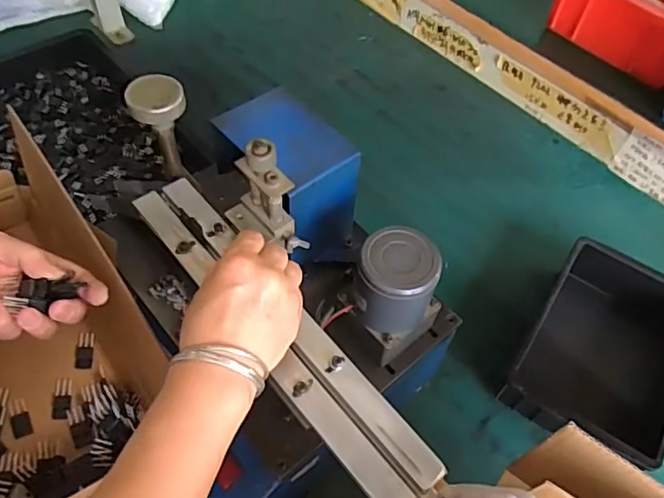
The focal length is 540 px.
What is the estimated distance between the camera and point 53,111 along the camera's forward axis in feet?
3.398

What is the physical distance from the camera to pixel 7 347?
554 millimetres

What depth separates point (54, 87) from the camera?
42.01 inches

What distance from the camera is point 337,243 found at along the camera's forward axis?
2.099 feet

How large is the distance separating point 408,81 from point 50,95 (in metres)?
0.722

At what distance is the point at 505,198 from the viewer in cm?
101.1

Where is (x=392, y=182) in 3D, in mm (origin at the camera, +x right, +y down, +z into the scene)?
(110, -119, 977)

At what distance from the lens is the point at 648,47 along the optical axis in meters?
0.427

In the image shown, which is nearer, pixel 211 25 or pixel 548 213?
pixel 548 213

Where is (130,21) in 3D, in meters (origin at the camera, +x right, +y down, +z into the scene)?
(-0.452, -0.512, 1.240)

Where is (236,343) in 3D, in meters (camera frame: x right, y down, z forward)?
(-0.063, 0.063, 0.363)

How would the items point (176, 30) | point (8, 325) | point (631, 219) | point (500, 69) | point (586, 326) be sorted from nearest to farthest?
point (8, 325) < point (500, 69) < point (586, 326) < point (631, 219) < point (176, 30)

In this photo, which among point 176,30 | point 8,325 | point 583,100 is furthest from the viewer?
point 176,30

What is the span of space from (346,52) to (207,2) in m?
0.381

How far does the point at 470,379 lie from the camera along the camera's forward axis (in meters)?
0.773

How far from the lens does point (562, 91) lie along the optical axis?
1.542ft

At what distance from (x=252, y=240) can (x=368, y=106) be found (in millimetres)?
784

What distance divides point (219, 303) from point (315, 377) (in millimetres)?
109

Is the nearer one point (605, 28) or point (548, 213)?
point (605, 28)

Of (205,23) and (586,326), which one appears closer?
(586,326)

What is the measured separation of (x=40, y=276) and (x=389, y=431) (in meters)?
0.293

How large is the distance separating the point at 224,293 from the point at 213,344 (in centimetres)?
3.5

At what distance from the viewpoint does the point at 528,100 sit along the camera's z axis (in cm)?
50.1
